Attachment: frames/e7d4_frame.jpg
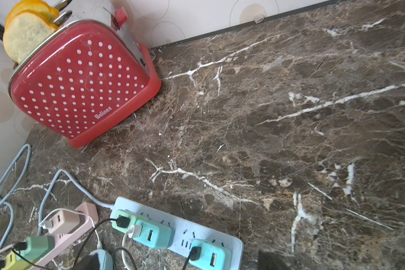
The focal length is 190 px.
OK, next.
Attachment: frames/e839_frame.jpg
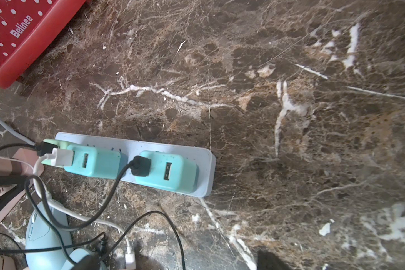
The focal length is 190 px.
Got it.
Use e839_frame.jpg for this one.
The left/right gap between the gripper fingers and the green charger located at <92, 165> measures 7.9 cm left.
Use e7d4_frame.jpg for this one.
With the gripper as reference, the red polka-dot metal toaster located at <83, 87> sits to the left.
